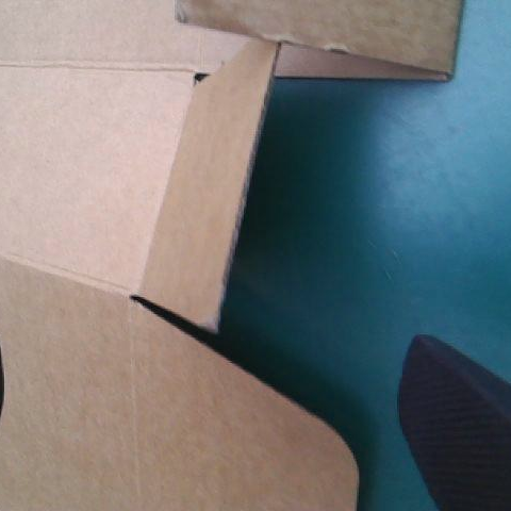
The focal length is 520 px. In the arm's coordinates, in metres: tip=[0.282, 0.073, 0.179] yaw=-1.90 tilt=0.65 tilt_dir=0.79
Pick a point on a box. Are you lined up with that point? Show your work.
Box: pixel (52, 176)
Where the gripper would land if lowered vertically: (343, 298)
Gap right in the image ~ -0.145 m
Gap up in the image ~ 0.044 m
Image right, in the arm's axes = (cos(yaw), sin(yaw)) = (cos(-1.90), sin(-1.90)) = (-0.323, -0.946)
Image up, in the arm's axes = (-sin(yaw), cos(yaw)) = (0.946, -0.323)
Move = gap right * image right + gap up * image up = -0.145 * (-0.323, -0.946) + 0.044 * (0.946, -0.323) = (0.088, 0.123) m
Goal = tip + move = (0.282, 0.073) + (0.088, 0.123) = (0.370, 0.196) m
Length of the move = sqrt(0.088**2 + 0.123**2) = 0.151 m
Lined up (within 0.02 m)? 0.151 >= 0.02, so no
